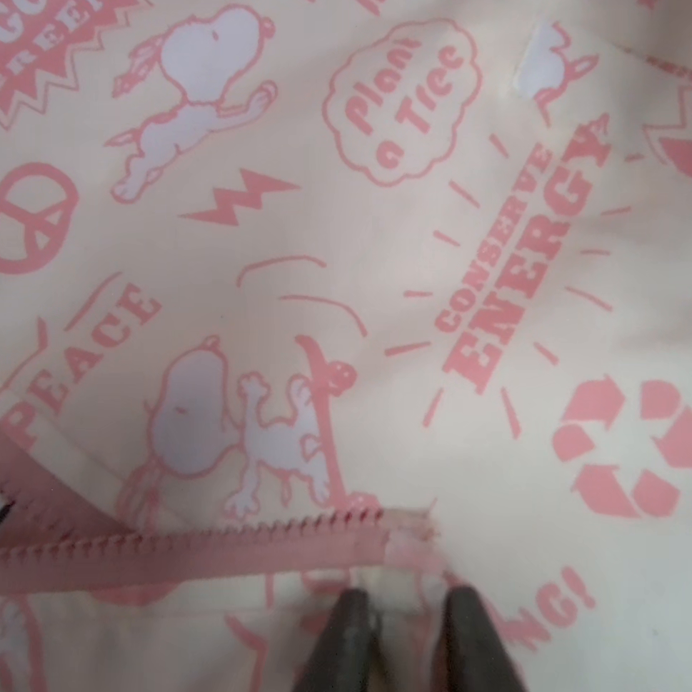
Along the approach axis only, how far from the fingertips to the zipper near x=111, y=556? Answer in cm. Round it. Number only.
1

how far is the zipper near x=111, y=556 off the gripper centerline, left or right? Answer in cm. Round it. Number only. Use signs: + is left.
+6

